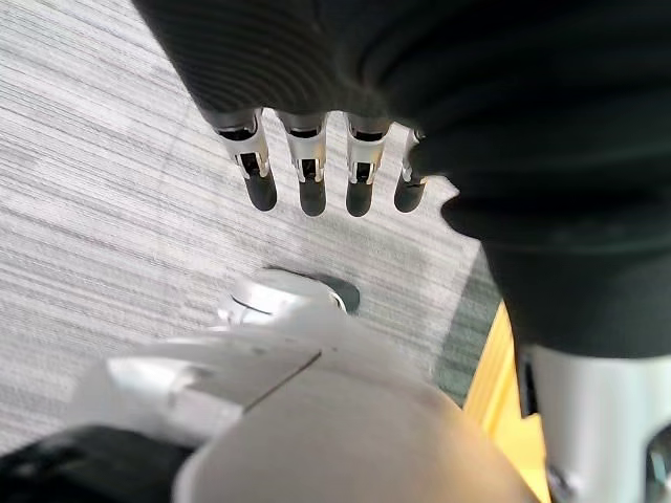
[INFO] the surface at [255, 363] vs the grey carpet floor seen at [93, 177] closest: the surface at [255, 363]
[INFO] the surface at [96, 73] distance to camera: 50.1 cm
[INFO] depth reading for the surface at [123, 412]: 7.9 cm
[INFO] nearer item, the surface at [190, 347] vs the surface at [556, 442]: the surface at [556, 442]
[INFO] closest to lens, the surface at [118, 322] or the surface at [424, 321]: the surface at [118, 322]
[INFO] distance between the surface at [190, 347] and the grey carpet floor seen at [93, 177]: 54.4 cm
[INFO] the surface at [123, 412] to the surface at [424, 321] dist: 59.4 cm
